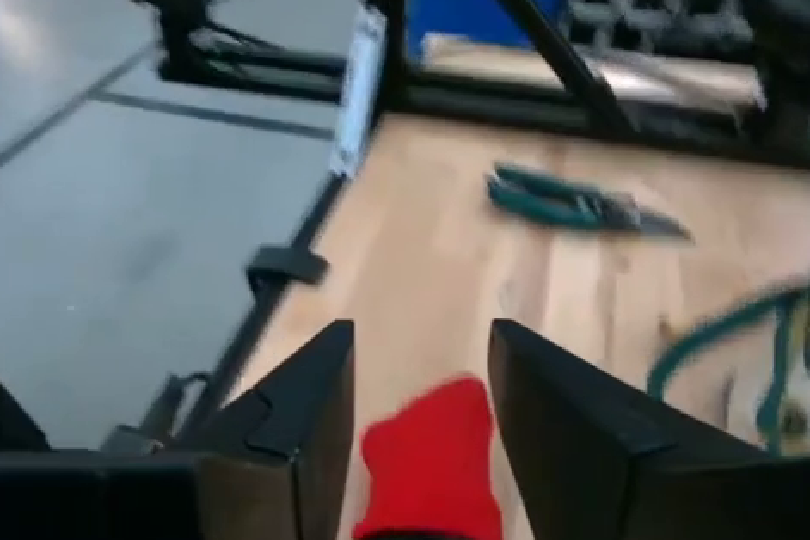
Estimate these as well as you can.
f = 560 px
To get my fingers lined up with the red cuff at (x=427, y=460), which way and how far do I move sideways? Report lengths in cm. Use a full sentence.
With respect to the gripper tips, the lateral displacement of the red cuff at (x=427, y=460) is 1.9 cm to the right.
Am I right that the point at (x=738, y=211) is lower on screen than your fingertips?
No.
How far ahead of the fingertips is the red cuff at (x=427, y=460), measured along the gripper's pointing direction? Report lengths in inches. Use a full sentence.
Measured along the approach axis, the fingertips are short of the red cuff at (x=427, y=460) by 4.6 in.
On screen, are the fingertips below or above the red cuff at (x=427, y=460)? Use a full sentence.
The fingertips appear above the red cuff at (x=427, y=460) in the frame.
